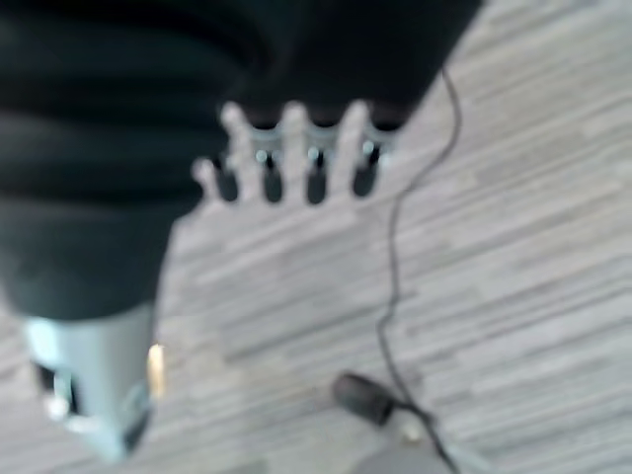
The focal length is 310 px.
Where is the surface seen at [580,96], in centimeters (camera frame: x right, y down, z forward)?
(52.2, -29.2, 57.8)

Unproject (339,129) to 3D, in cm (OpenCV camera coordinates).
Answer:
(1.6, -5.1, 13.0)

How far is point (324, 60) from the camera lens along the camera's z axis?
0.08 metres

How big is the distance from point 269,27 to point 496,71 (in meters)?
0.75

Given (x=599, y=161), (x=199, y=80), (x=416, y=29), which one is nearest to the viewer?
(x=199, y=80)

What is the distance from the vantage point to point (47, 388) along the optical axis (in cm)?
11.2

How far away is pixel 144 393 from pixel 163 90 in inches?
4.98

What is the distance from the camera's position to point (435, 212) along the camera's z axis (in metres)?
0.61

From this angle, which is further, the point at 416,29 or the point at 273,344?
the point at 273,344

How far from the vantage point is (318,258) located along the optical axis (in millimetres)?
646

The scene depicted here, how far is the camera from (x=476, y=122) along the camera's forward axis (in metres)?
0.61

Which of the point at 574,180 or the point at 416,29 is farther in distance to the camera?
the point at 574,180

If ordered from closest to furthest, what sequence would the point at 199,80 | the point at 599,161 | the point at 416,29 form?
the point at 199,80 → the point at 416,29 → the point at 599,161

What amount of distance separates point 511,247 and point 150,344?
0.64 meters

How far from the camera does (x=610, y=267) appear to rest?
0.54 metres

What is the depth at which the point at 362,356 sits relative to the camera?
1.981 ft

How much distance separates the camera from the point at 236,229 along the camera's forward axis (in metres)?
0.69

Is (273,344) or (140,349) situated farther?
(273,344)

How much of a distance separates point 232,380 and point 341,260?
1.070 feet

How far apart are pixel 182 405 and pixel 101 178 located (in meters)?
0.69

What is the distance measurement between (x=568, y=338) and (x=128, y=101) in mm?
722

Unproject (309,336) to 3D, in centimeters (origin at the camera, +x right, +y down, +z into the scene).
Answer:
(1.7, 16.8, 62.2)

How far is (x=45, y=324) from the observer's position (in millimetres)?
93
